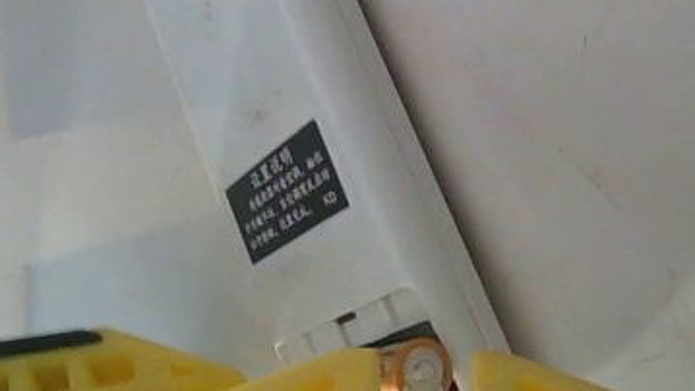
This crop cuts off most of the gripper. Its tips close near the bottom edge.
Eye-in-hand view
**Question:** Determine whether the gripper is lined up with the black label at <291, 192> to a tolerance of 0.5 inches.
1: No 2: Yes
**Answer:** 1

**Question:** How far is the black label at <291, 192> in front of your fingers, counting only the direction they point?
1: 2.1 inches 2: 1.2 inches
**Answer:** 1

